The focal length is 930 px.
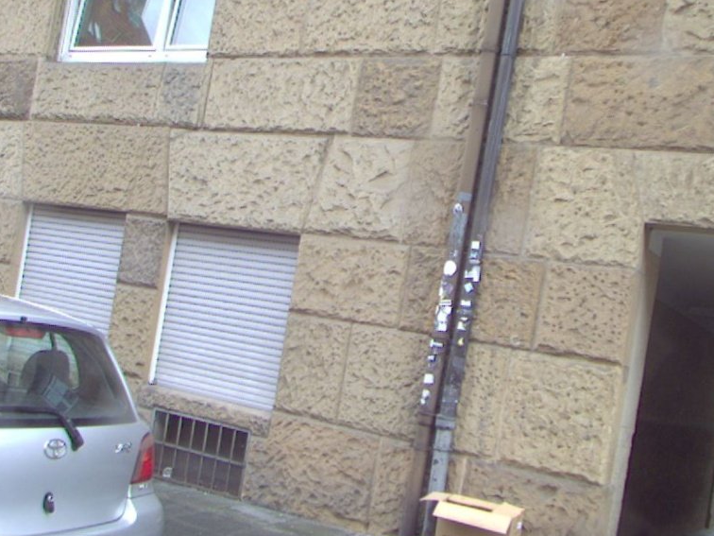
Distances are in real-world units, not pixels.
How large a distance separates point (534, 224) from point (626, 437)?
1.54 metres

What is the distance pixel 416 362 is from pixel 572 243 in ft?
4.56

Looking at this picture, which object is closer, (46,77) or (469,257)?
(469,257)

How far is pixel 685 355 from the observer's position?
36.4ft

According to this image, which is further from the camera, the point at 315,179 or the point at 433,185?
the point at 315,179

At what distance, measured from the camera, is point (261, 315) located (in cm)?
772

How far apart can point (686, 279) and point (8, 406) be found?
6875 millimetres

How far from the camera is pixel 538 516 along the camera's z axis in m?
6.22

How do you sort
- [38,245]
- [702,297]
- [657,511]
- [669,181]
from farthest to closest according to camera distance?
[657,511] > [702,297] > [38,245] > [669,181]

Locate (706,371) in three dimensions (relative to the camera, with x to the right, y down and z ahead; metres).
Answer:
(4.67, 1.33, 12.51)

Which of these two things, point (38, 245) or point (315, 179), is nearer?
point (315, 179)

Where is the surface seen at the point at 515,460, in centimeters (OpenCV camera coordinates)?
(109, 128, 638)

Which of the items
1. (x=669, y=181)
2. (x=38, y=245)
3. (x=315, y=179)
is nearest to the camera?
(x=669, y=181)

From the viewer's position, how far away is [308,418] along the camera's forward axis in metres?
7.23

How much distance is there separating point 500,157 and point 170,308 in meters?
3.23

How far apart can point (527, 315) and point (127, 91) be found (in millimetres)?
4327

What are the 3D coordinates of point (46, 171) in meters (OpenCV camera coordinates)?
(-3.01, -0.89, 9.04)

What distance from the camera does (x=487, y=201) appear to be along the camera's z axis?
661 centimetres

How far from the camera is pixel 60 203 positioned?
29.1 feet

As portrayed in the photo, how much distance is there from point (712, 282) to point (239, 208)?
173 inches

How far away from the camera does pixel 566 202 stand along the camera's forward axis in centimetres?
645

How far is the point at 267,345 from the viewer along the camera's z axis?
25.0ft

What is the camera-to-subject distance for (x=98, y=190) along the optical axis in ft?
28.5
